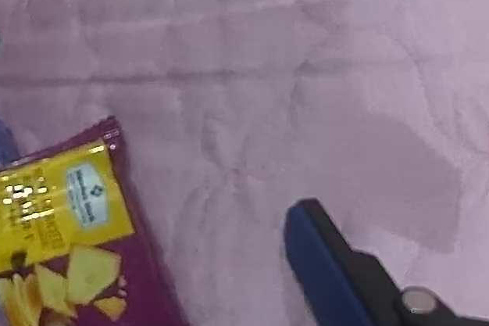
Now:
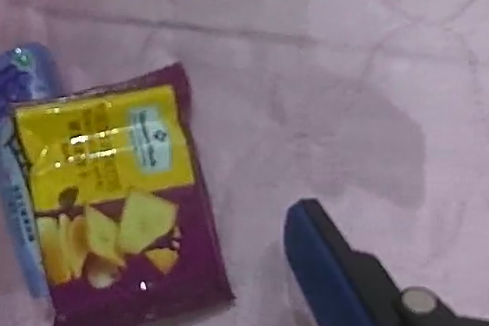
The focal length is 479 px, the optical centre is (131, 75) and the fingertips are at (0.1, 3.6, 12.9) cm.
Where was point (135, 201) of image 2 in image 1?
[79, 256]
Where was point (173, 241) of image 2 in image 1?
[119, 290]
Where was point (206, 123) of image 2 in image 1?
[146, 172]
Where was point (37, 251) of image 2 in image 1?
[0, 306]
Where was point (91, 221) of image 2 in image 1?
[41, 278]
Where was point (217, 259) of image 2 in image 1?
[166, 304]
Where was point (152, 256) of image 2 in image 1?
[101, 305]
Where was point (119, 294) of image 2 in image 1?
out of view
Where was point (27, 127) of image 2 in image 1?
out of view
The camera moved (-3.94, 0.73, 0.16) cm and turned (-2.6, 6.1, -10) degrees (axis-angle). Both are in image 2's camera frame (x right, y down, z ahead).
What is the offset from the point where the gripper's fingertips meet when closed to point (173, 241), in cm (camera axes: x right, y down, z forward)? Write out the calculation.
Same point in image 1: (119, 290)
Lens distortion: large, but it has little effect on this depth
Corrected for the turn = (119, 290) rotated by (2.6, -6.1, 10) degrees = (33, 257)
Shift in x = 33 − 173 = -140 px
Pixels from centre = 33 − 131 = -98 px
Depth = (focal length × move right − pixels from centre × move ahead) / shift = (479 × (-3.94) − (-98) × 0.16) / (-140) = (-1887.26 − (-15.68)) / (-140) = -1871.58 / (-140) = 13.4 cm
Right of the camera ≈ 1.2 cm
Down from the camera ≈ 4.8 cm
From the fingertips = (right, down, depth) − fingertips = (1.2, 4.8, 13.4) − (0.1, 3.6, 12.9) = (1.1, 1.2, 0.5) cm
Is that point where the fingertips would close? maybe
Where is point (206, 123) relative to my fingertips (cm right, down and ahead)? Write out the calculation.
Same point in image 1: (146, 172)
Lens distortion: small
Corrected for the turn = (146, 172) rotated by (2.6, -6.1, 10) degrees = (80, 147)
Shift in x = 80 − 206 = -126 px
Pixels from centre = 80 − 131 = -51 px
Depth = (focal length × move right − pixels from centre × move ahead) / shift = (479 × (-3.94) − (-51) × 0.16) / (-126) = (-1887.26 − (-8.16)) / (-126) = -1879.1 / (-126) = 14.9 cm
Right of the camera = (x − centre x) × depth / focal length = (206 − 131) × 14.9 / 479 = 2.3 cm
Down from the camera = (y − centre y) × depth / focal length = (123 − 75) × 14.9 / 479 = 1.5 cm
From the fingertips = (right, down, depth) − fingertips = (2.3, 1.5, 14.9) − (0.1, 3.6, 12.9) = (2.2, -2.1, 2.0) cm
Is that point where the fingertips would close? no
